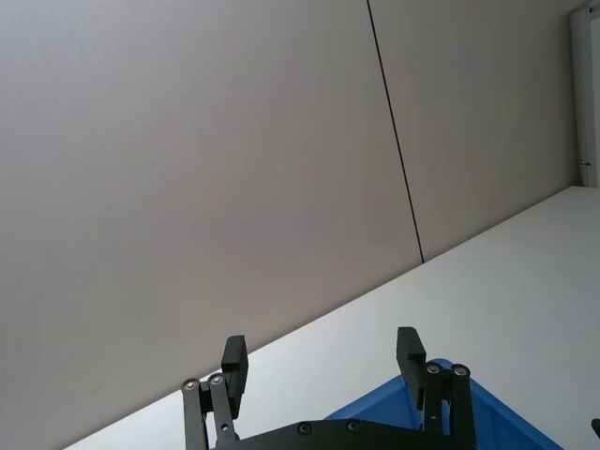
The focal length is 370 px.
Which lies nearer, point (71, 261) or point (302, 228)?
point (71, 261)

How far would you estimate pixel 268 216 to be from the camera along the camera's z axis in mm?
559

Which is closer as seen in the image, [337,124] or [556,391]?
[556,391]

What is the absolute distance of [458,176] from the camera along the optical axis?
696mm

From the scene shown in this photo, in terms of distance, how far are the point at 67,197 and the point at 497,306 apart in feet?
1.933

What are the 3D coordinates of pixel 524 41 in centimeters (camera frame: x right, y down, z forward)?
(42.6, -34.0, 70.0)

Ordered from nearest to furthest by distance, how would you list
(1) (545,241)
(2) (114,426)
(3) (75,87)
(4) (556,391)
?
(4) (556,391) → (3) (75,87) → (2) (114,426) → (1) (545,241)

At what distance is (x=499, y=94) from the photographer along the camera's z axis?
698mm

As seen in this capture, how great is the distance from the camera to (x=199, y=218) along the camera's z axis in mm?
519

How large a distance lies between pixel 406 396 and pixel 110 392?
408 millimetres

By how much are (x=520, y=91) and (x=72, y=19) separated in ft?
2.480

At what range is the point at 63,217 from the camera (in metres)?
0.452

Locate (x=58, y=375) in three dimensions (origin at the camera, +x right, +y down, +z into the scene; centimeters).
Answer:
(-31.9, 20.5, 48.0)

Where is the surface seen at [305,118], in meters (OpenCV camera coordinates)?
(0.005, -0.152, 0.557)

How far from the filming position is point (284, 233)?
22.62 inches

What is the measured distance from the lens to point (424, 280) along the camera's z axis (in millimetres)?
636

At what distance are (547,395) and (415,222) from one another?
0.352 meters

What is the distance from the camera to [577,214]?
0.698 m

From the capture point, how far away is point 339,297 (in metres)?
0.636

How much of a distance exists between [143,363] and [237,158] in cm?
32.0

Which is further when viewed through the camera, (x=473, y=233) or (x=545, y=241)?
(x=473, y=233)

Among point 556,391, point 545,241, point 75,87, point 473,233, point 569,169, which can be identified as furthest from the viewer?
point 569,169

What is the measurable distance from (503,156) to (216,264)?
1.950ft
